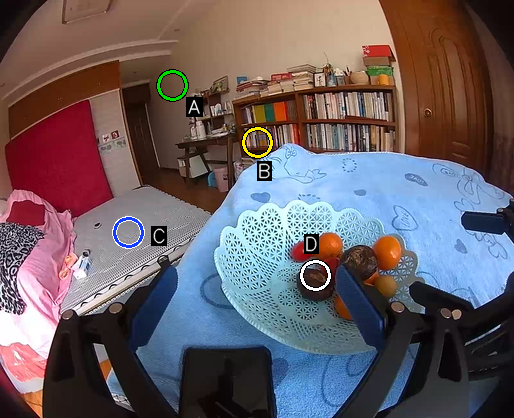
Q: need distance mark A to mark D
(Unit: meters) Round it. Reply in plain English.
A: The straight-line distance between mark A and mark D is 4.2 m.
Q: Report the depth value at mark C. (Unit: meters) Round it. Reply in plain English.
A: Mark C appears at a camera distance of 1.1 m.
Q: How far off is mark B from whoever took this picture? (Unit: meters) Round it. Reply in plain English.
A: The distance from the camera to mark B is 2.0 m.
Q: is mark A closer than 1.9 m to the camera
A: No.
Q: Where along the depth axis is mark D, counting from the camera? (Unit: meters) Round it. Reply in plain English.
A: Mark D sits 0.2 m from the camera.
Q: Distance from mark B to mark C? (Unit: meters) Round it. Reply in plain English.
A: The straight-line distance between mark C and mark B is 1.5 m.
